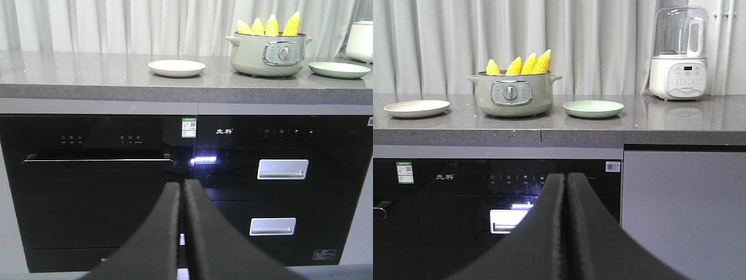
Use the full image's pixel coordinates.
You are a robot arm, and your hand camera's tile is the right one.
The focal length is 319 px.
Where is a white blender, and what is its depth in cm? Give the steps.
Location: (677, 57)
Endpoints: (676, 100), (676, 6)
Size in the image = 100 - 6 = 94 px
Actual size: about 37.1 cm
Depth = focal length * actual size / size in the image = 319 * 37.1 / 94 = 125.9 cm
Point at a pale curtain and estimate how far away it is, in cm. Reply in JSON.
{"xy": [426, 30], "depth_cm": 147.3}
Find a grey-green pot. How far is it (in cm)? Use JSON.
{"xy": [514, 95], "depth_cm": 94.2}
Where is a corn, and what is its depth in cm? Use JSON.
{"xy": [530, 63], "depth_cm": 111.6}
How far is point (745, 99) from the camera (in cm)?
133.7
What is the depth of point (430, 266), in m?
0.994
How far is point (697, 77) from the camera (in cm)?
125.2
